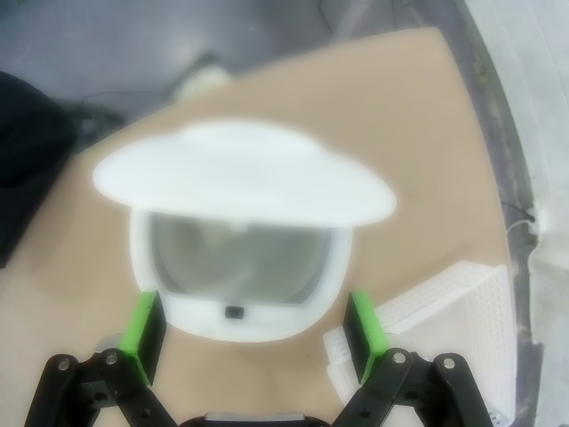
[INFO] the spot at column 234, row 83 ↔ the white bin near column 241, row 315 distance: 22.5 centimetres
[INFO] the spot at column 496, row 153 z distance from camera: 125.1 centimetres
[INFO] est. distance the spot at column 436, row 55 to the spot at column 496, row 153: 123.6 centimetres
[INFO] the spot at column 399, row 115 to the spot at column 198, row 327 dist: 28.7 centimetres
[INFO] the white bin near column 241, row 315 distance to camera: 19.8 centimetres
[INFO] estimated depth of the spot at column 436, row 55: 31.9 centimetres
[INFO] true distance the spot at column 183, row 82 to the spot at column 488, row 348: 120.2 centimetres
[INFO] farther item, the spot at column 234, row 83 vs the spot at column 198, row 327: the spot at column 234, row 83
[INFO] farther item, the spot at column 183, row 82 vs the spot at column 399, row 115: the spot at column 183, row 82
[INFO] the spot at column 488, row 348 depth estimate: 34.5 centimetres
